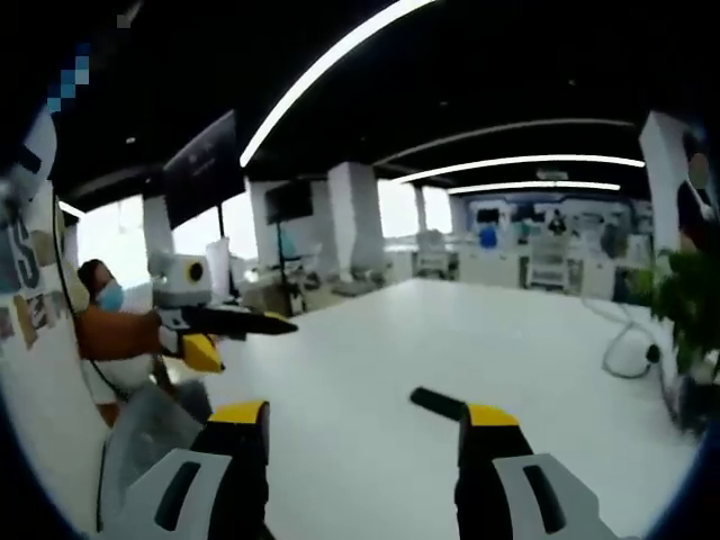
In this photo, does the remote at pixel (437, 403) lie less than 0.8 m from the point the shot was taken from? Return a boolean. true
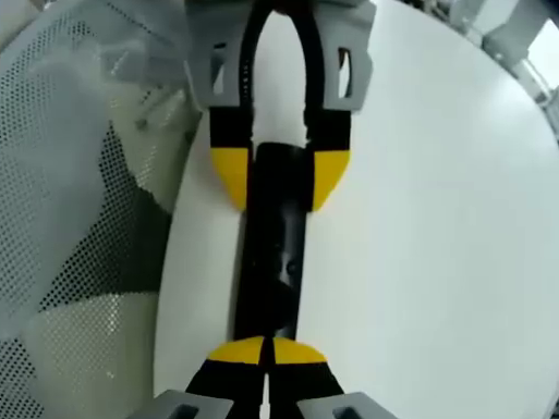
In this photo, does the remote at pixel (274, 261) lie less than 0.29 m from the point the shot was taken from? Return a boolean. true
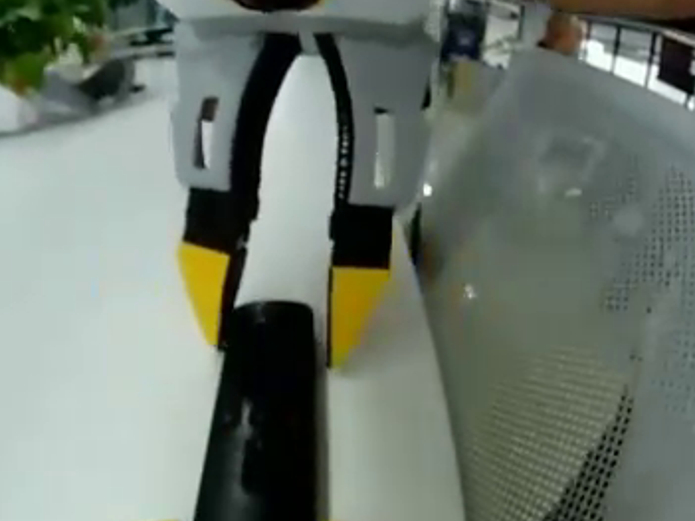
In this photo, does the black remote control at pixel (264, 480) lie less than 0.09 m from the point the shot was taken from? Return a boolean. false
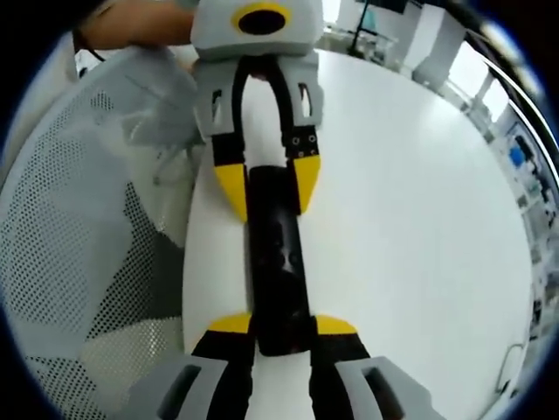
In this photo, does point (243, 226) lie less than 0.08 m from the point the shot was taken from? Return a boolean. false
